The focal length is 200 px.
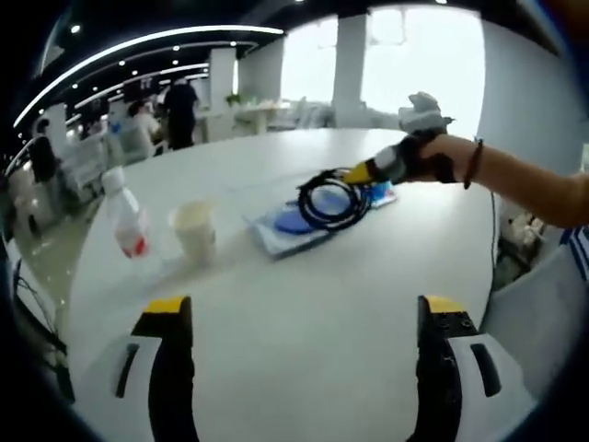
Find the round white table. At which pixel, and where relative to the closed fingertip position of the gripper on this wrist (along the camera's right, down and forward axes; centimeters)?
[304, 313], offset (0.5, 7.1, 9.6)

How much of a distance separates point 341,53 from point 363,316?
136.31 inches

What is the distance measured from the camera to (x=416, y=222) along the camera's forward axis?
15.60 inches

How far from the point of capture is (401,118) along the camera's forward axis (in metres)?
0.23

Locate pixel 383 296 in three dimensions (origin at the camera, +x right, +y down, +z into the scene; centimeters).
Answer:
(11.4, 11.4, 24.3)

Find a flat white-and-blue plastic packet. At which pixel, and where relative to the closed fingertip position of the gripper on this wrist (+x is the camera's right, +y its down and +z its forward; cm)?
(285,226), offset (-2.7, -3.2, 21.9)

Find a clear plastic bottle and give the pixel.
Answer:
[125,217]

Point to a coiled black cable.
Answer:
(332,199)

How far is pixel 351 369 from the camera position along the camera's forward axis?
15.9cm

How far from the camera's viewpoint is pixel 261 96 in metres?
4.49

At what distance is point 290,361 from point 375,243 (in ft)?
0.80

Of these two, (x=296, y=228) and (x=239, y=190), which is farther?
(x=239, y=190)

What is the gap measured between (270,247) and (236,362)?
18.7 centimetres

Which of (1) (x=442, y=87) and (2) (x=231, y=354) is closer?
(2) (x=231, y=354)

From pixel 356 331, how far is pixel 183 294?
0.23 m

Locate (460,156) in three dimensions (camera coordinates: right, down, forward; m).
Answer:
(0.203, -0.076, 0.181)

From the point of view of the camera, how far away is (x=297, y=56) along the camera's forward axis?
10.216 ft

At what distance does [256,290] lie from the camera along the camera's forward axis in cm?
24.5

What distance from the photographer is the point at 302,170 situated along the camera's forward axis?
0.59 metres

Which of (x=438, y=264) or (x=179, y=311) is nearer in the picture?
(x=179, y=311)

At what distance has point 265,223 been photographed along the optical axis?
1.187 feet
